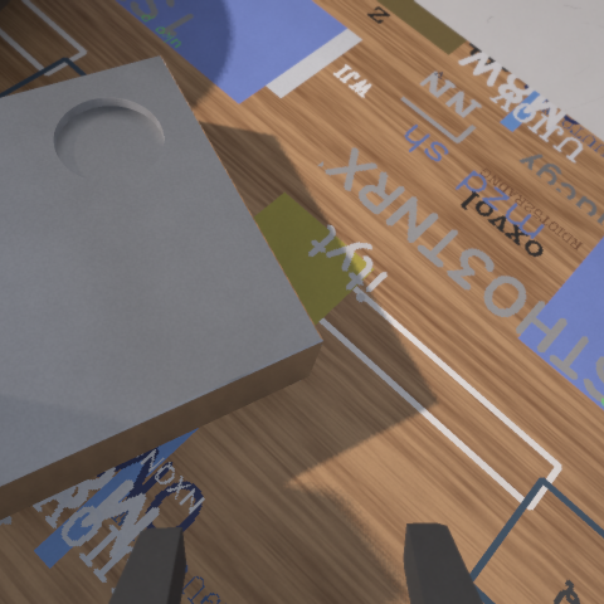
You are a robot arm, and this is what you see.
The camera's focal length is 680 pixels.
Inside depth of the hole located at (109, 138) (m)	0.003
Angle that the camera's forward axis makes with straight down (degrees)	27
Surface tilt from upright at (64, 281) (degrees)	90
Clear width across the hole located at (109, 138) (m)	0.029
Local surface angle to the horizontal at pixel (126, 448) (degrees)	90
